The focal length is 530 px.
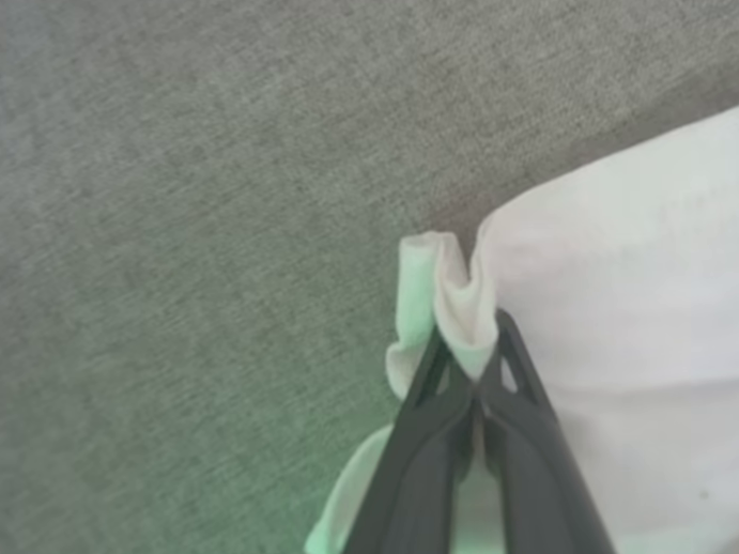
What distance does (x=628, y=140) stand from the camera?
0.355 feet

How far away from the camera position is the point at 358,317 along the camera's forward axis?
0.123 metres

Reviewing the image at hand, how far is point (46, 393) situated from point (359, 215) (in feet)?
0.278

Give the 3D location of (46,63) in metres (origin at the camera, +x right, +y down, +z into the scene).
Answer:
(-0.078, -0.053, 0.142)

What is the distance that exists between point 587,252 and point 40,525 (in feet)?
0.463

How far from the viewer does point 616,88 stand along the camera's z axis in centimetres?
10.9

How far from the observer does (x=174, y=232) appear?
133 millimetres

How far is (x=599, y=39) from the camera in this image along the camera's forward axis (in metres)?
0.110

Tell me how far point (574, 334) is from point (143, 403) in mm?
99

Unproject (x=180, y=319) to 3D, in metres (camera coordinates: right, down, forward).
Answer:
(-0.042, 0.009, 0.133)

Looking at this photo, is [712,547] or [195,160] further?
[195,160]

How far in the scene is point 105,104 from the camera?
137mm

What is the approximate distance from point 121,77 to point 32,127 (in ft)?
0.083

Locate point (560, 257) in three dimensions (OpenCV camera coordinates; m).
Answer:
(0.037, -0.004, 0.099)

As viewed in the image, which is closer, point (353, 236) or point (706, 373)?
point (706, 373)

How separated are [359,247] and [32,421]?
0.088 meters

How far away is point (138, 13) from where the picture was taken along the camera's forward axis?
0.446ft

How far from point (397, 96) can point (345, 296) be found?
0.047m

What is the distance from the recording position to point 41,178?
141 mm

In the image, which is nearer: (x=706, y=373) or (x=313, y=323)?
(x=706, y=373)

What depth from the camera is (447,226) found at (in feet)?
0.388
